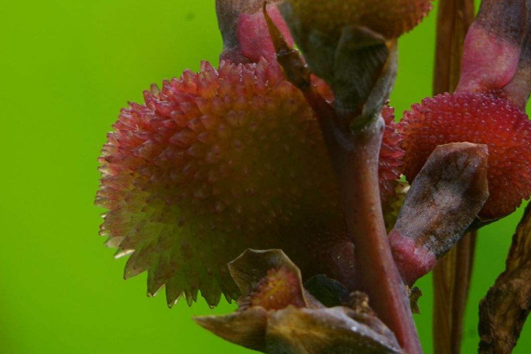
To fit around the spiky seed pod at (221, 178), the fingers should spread 1.9 centimetres.
